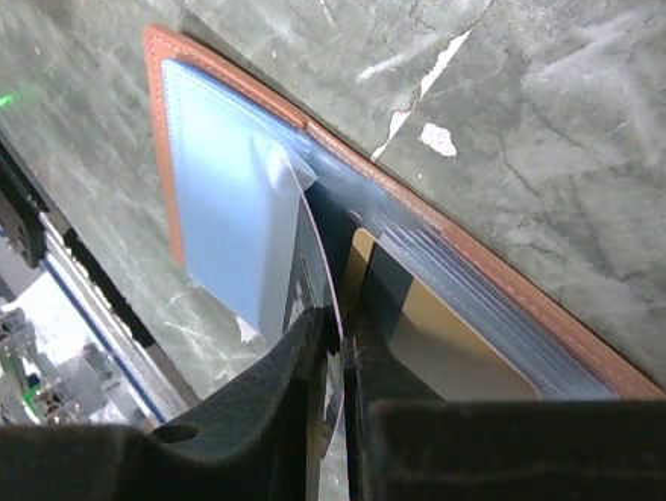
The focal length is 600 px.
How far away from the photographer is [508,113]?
0.106m

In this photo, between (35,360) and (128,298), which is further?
(35,360)

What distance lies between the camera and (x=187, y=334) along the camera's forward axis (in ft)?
0.973

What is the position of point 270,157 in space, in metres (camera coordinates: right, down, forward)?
(-0.016, -0.024, 0.155)

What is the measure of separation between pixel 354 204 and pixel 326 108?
2.4 cm

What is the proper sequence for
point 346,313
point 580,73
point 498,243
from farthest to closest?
point 346,313 > point 498,243 > point 580,73

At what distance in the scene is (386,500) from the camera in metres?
0.032

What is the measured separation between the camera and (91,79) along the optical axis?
0.757 ft

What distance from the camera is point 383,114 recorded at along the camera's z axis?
0.424 ft

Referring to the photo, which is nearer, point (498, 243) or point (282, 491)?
point (282, 491)

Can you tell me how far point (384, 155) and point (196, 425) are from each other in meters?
0.078

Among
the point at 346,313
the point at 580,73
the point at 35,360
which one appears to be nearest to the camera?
the point at 580,73

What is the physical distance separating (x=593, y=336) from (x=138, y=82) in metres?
0.164

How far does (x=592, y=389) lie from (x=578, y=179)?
42mm

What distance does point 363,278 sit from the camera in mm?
143

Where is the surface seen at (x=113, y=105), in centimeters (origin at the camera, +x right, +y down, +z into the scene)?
(-8.3, -5.5, 22.8)

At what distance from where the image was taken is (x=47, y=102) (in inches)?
11.00

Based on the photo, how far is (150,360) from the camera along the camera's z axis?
0.370 meters

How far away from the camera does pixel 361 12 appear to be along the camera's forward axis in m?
0.120

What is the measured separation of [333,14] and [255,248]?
7.9 centimetres

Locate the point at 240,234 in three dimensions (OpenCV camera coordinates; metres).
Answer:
(-0.028, -0.005, 0.185)

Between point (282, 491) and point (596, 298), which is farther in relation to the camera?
point (596, 298)
